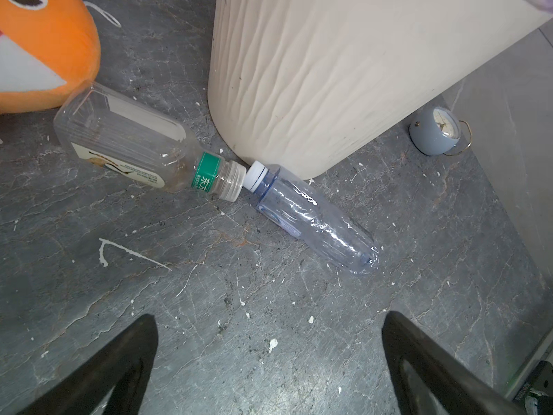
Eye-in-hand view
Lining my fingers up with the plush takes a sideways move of 18 centimeters to the left.
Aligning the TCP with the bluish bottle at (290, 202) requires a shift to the right.
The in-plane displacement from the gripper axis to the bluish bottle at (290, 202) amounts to 2 centimeters to the right and 3 centimeters down.
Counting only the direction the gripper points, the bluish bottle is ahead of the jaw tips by 16 centimeters.
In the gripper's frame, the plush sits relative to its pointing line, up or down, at 10 centimeters up.
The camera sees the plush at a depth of 17 centimeters.
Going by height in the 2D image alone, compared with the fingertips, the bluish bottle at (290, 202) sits higher.
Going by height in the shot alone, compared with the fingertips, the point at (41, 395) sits lower.
